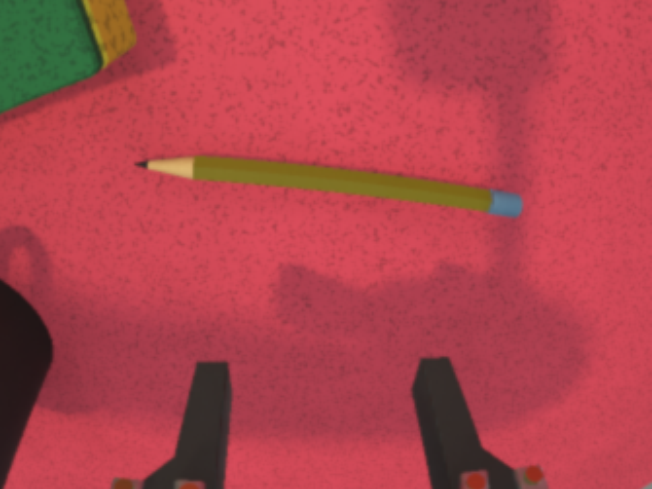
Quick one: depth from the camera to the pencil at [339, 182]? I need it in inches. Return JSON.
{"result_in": 6.2}

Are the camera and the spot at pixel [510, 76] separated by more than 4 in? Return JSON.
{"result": true}

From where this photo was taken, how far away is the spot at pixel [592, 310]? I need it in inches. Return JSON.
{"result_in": 8.4}

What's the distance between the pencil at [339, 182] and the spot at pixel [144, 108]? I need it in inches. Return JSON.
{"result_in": 2.7}

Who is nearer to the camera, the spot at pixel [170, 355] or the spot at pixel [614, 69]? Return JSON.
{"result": "spot at pixel [614, 69]"}

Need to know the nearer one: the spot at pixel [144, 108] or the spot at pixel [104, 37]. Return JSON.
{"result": "spot at pixel [104, 37]"}

